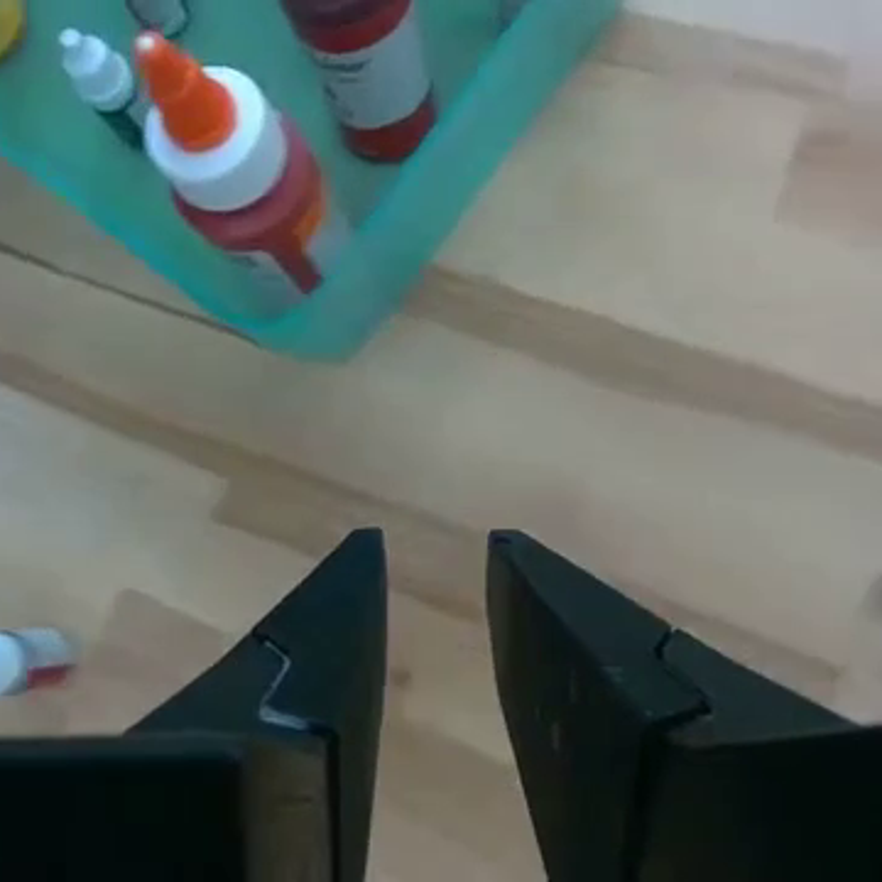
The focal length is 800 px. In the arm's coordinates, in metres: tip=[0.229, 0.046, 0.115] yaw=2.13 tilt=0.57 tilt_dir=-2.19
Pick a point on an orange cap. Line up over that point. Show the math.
Orange cap: at (192, 99)
Spot straight below the gripper: (519, 574)
Offset right in the image ≈ -0.053 m
Offset up in the image ≈ 0.090 m
Image right, in the arm's axes = (cos(yaw), sin(yaw)) = (cos(2.13), sin(2.13)) = (-0.531, 0.848)
Image up, in the arm's axes = (-sin(yaw), cos(yaw)) = (-0.848, -0.531)
Move = offset right × image right + offset up × image up = -0.053 × (-0.531, 0.848) + 0.090 × (-0.848, -0.531) = (-0.048, -0.093) m
New position = tip + move = (0.229, 0.046) + (-0.048, -0.093) = (0.181, -0.047) m
Distance to move = √((-0.048)² + (-0.093)²) = 0.105 m
Already lined up (within 0.02 m)? 0.105 ≥ 0.02, so no
